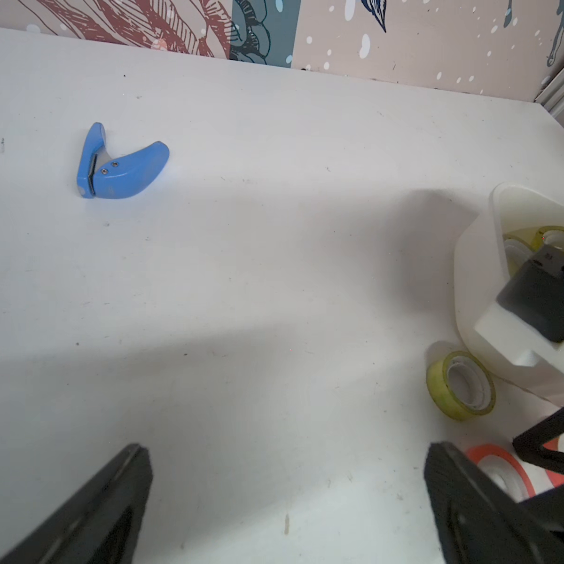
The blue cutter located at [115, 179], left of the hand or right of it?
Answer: left
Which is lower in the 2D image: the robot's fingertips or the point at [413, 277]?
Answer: the robot's fingertips
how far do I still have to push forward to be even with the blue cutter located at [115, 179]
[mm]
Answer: 161 mm
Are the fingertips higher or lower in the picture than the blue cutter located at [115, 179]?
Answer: lower
